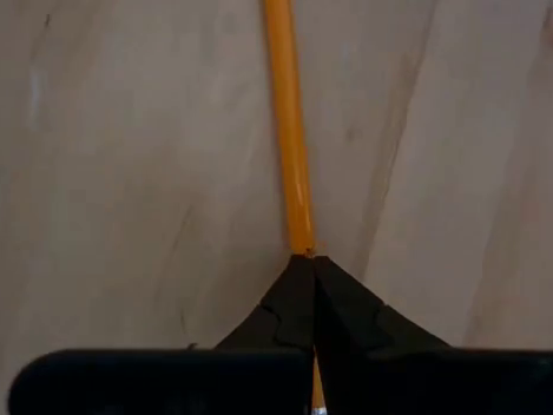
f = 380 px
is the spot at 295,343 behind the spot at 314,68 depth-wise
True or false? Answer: false
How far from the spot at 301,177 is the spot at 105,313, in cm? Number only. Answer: 6.1
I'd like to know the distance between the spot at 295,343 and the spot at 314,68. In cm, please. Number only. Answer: 7.7
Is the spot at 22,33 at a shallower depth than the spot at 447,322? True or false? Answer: true
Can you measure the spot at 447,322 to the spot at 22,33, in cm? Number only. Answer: 14.2
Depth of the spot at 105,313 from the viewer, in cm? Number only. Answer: 9.3
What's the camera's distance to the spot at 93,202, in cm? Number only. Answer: 9.1
